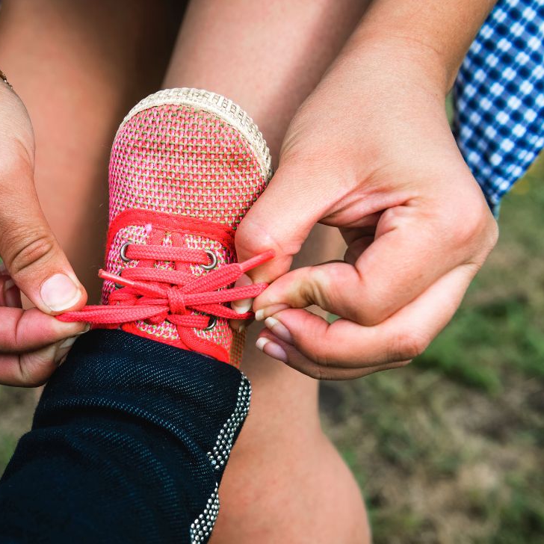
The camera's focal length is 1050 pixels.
Operator: Tell me which of the pink sneaker and the spot at <88, 207> is more distant from the lens.
Robot: The spot at <88, 207>
Operator: Say whether the spot at <454, 37> sits closer to the lens than the spot at <289, 455> does.
Robot: Yes
Operator: The spot at <66, 116> or the dark denim jeans: which one is farther away from the camera?
Robot: The spot at <66, 116>
Operator: Tell me if the shoelace loop at <172, 290> is nearer to the camera than 100 cm.
Robot: Yes
Operator: How far is the pink sneaker at <181, 223> away from the shoelace loop at <172, 290>?
Robot: Approximately 3.0 cm
